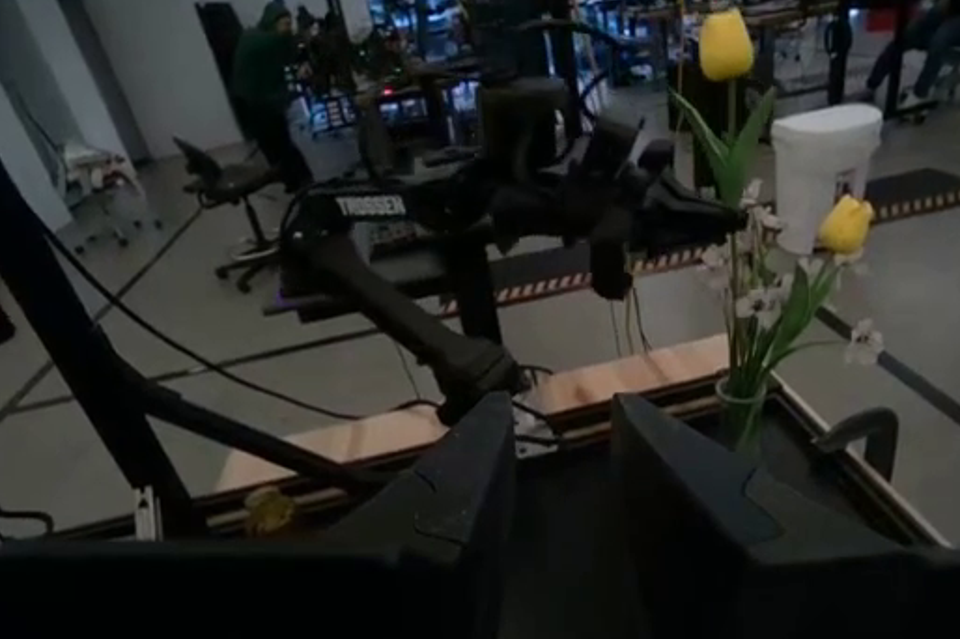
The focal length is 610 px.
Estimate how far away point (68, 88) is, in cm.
506.5
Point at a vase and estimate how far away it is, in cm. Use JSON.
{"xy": [738, 434], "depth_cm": 59.9}
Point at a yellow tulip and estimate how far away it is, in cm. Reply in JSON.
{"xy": [847, 223], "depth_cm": 50.5}
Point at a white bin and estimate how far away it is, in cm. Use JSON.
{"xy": [826, 141], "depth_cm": 258.7}
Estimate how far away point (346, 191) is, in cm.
64.5
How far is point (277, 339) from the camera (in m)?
3.006
